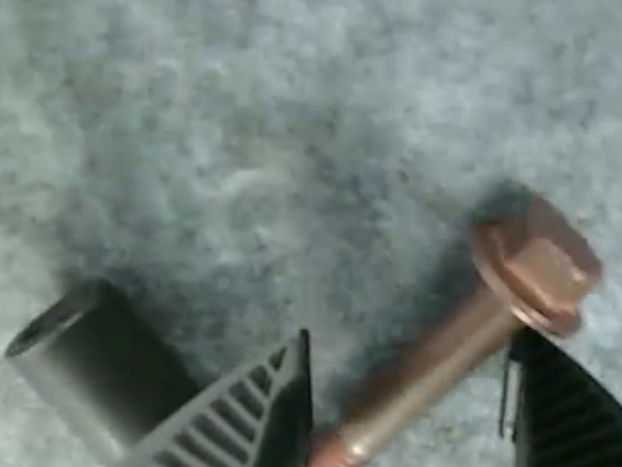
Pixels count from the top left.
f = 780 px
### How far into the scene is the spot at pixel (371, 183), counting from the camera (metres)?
The camera is 0.125 metres from the spot at pixel (371, 183).

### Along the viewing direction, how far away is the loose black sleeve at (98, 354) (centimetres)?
I'd estimate 12.8 centimetres.

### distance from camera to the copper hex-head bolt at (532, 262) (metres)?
0.109 metres, roughly.

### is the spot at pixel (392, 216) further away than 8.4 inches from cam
nope

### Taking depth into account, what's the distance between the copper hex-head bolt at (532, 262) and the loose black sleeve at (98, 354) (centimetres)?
They're about 6.9 centimetres apart.

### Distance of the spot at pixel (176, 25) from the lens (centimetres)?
That's 12.2 centimetres.

